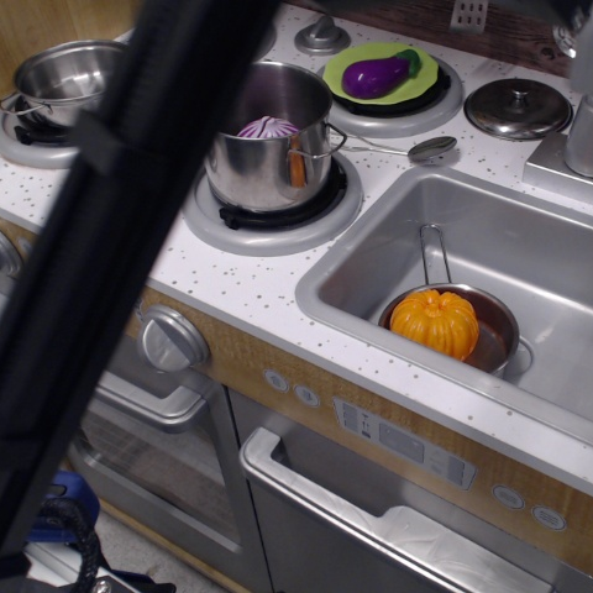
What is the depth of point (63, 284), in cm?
16.7
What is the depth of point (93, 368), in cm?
18.1
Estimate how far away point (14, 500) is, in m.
0.184
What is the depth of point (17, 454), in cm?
17.7
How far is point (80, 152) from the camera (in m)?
0.169
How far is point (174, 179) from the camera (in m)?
0.170
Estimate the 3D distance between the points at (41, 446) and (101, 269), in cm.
4.8
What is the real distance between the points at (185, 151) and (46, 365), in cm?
5.8
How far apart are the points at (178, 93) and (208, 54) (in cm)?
1.0
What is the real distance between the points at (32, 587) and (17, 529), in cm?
8.8
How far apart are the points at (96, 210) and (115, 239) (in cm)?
0.7
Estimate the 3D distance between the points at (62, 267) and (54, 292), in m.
0.006
